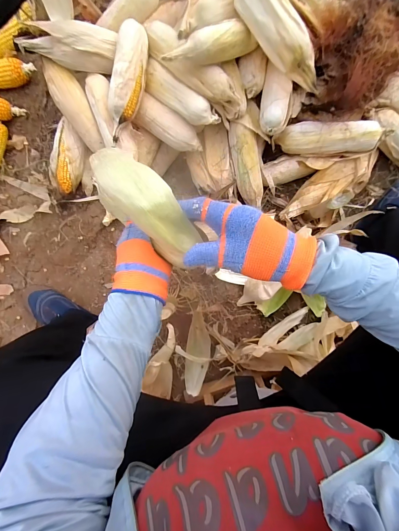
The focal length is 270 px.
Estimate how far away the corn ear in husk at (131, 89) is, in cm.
55.2
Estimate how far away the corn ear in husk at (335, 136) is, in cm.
59.9
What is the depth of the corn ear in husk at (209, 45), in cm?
50.5
